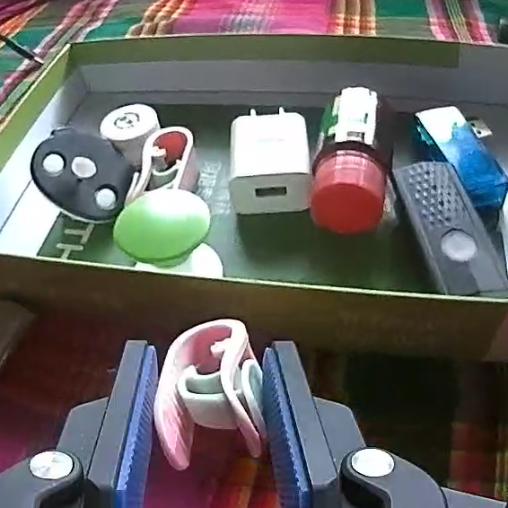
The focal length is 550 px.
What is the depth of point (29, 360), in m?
0.19
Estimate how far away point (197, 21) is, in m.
0.34
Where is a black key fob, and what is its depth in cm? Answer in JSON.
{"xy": [78, 168], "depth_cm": 22.0}
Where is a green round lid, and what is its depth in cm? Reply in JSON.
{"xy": [163, 229], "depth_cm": 18.1}
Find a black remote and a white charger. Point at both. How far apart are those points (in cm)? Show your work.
Black remote: pixel (455, 229), depth ≈ 17.2 cm
White charger: pixel (267, 163), depth ≈ 21.2 cm
Difference in the image plane ≈ 6.5 cm
Depth difference = 21.2 − 17.2 = 4.0 cm
Straight-line distance = √(difference in the image plane² + depth difference²) = √(6.5² + 4.0²) = 7.6 cm
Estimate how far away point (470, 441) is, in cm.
14.4
